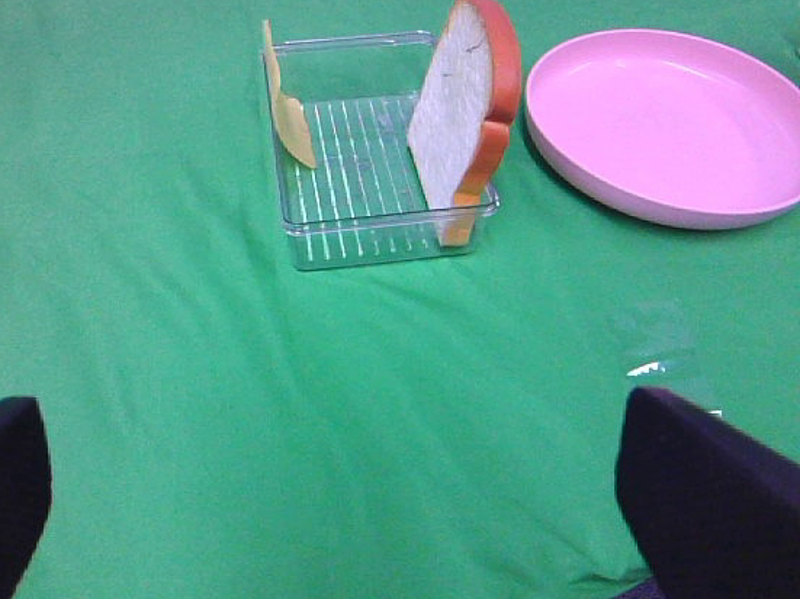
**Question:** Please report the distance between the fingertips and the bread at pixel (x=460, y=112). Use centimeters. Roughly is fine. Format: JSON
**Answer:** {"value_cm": 35}

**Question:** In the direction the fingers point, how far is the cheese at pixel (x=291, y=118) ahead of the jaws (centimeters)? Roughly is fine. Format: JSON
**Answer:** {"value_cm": 43}

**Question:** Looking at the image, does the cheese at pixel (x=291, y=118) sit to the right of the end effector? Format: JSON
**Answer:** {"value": false}

